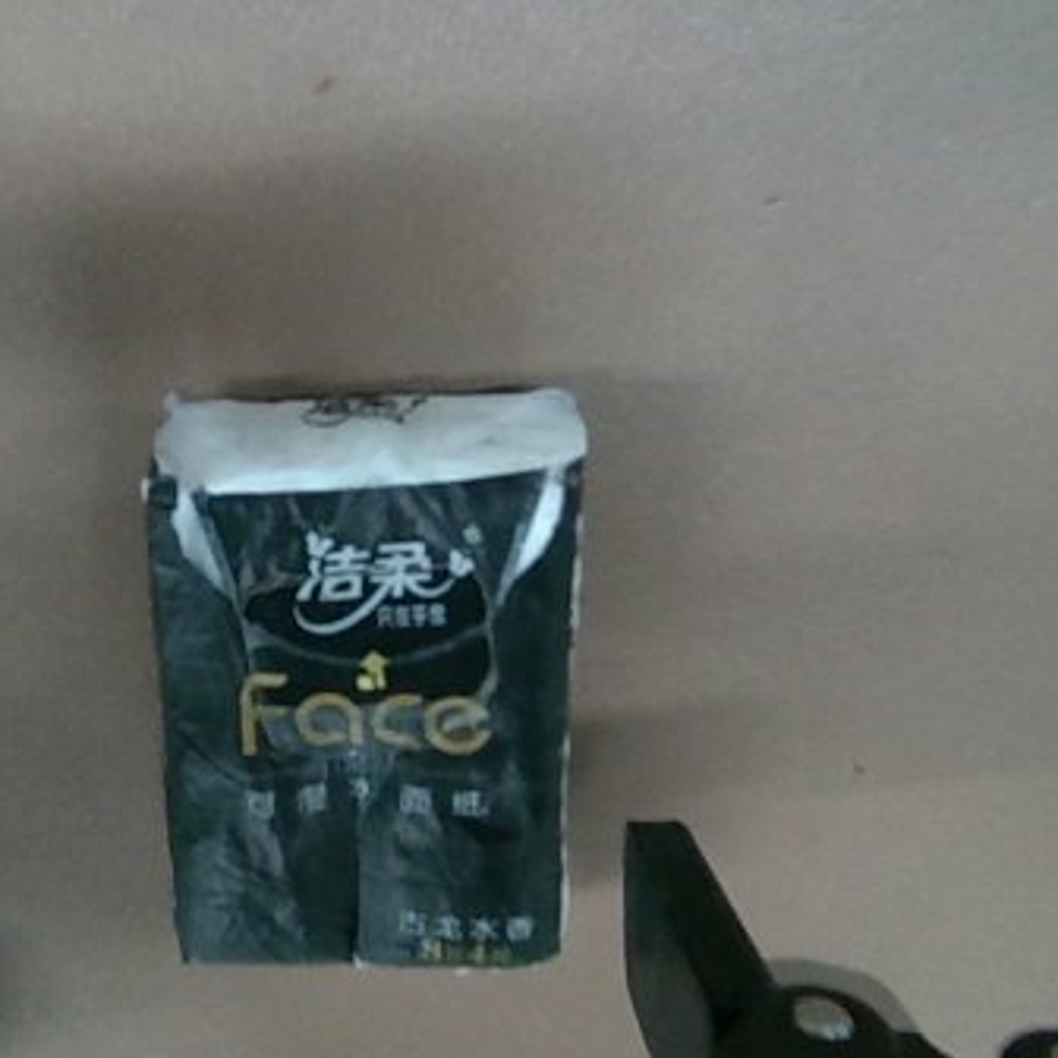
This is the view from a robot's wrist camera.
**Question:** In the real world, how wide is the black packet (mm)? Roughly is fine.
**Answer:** 49 mm

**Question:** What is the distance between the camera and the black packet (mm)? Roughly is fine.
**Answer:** 141 mm

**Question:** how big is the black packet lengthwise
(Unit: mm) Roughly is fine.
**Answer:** 73 mm

